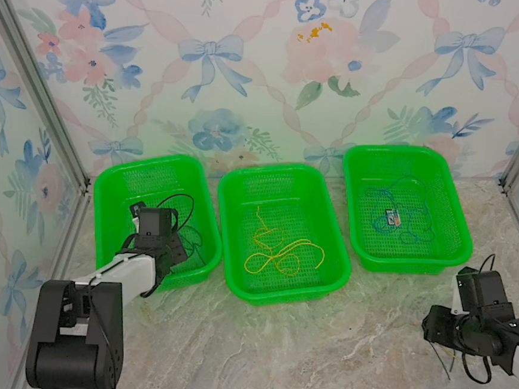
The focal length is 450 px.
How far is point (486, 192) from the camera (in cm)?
121.0
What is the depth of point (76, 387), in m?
0.51
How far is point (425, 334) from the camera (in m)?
0.79
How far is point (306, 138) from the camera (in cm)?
117.2
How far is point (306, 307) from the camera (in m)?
1.00
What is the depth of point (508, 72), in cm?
102.5
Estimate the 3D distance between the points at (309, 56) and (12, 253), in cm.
76.9
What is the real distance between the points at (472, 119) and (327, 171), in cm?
38.8
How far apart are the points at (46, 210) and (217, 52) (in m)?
0.57
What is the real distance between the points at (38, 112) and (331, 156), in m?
0.74
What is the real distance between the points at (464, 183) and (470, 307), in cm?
63.7
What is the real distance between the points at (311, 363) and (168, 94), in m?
0.69
